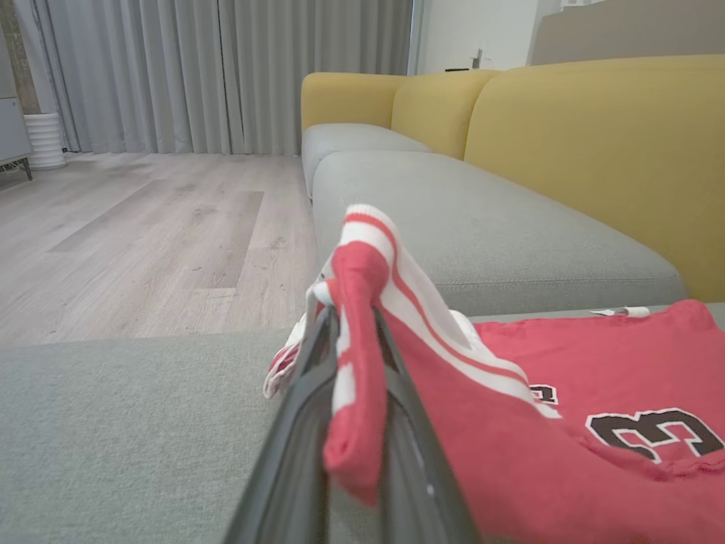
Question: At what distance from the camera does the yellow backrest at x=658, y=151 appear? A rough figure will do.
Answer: 71 cm.

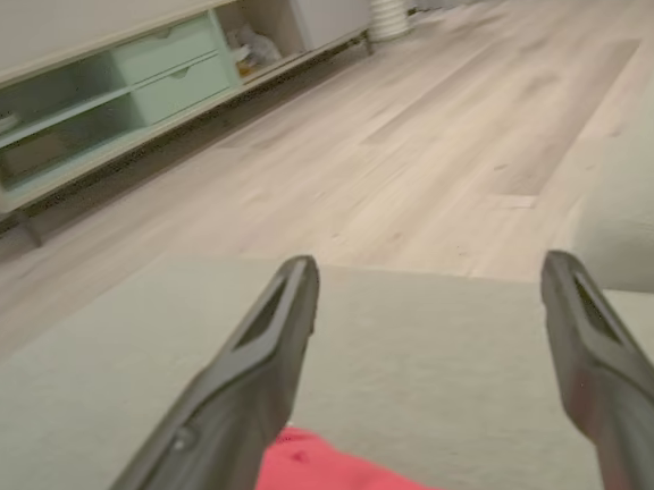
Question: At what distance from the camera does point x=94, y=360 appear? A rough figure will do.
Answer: 45 cm.

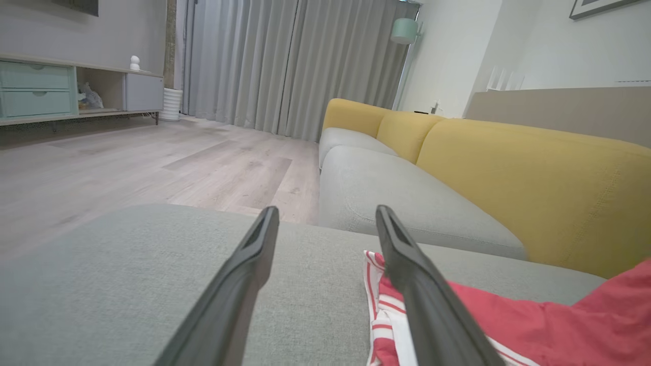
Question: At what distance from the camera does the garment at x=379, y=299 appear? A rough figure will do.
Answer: 26 cm.

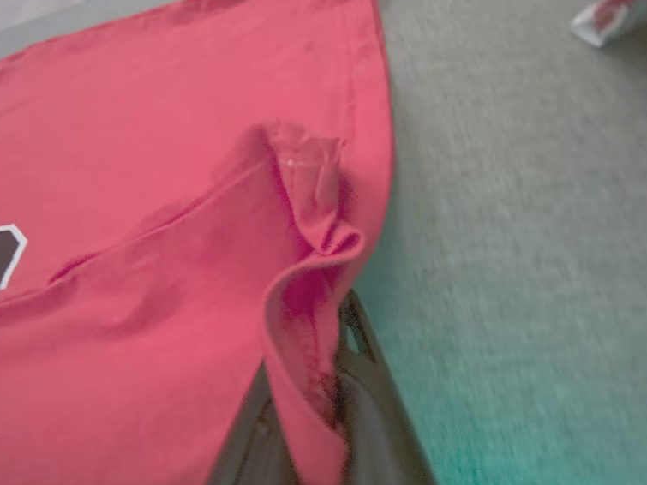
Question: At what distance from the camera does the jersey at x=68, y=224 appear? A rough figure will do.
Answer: 15 cm.

